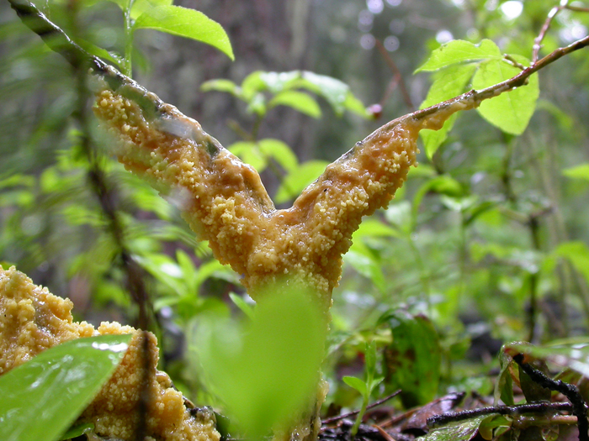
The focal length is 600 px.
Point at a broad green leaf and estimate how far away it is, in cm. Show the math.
Location: (266, 358)
Edges: (232, 420), (303, 287)
Size in the image = sqrt((303 - 232)**2 + (420 - 287)**2) = 151 px
True size ~ 2.8 cm
Depth = focal length * true size / size in the image = 600 * 2.8 / 151 = 11.1 cm
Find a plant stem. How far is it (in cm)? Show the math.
Location: (359, 416)
Edges: (352, 437), (367, 395)
Size in the image = sqrt((367 - 352)**2 + (437 - 395)**2) = 45 px
True size ~ 1.3 cm
Depth = focal length * true size / size in the image = 600 * 1.3 / 45 = 17.3 cm
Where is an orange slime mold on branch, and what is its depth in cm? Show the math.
Location: (250, 203)
Edges: (119, 156), (381, 207)
Size in the image = sqrt((381 - 119)**2 + (207 - 156)**2) = 267 px
True size ~ 7.2 cm
Depth = focal length * true size / size in the image = 600 * 7.2 / 267 = 16.2 cm
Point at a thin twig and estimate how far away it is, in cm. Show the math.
Location: (500, 411)
Edges: (427, 419), (569, 404)
Size in the image = sqrt((569 - 427)**2 + (419 - 404)**2) = 143 px
True size ~ 4.0 cm
Depth = focal length * true size / size in the image = 600 * 4.0 / 143 = 16.8 cm
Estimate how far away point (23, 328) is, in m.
0.156
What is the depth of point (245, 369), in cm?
11.0
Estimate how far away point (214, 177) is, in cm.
16.4
